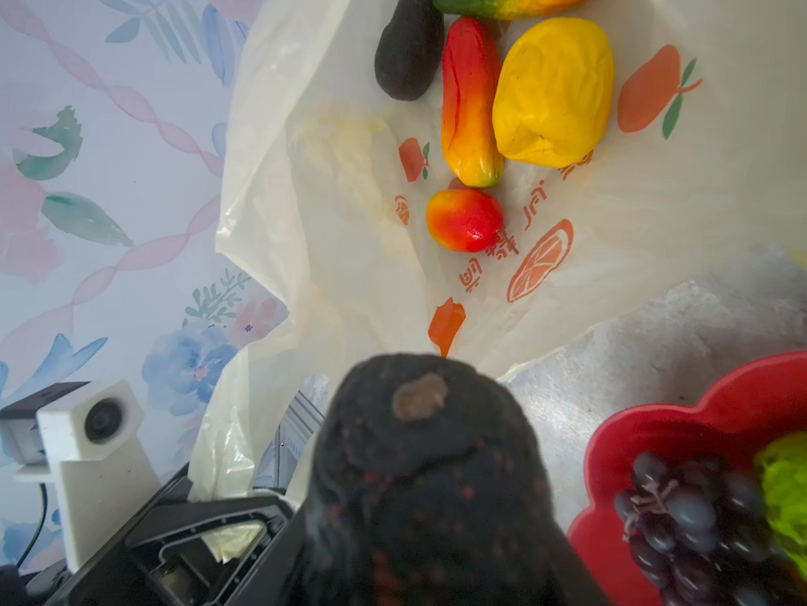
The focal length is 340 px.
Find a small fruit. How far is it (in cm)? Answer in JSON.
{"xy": [464, 220], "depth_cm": 26.9}
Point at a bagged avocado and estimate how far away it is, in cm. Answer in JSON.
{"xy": [406, 52], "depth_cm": 29.2}
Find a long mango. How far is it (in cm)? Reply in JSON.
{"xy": [469, 100], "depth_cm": 25.6}
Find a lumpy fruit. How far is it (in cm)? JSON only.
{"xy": [553, 95], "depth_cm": 19.4}
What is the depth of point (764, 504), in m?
0.149
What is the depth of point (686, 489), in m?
0.162
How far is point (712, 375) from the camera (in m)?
0.203
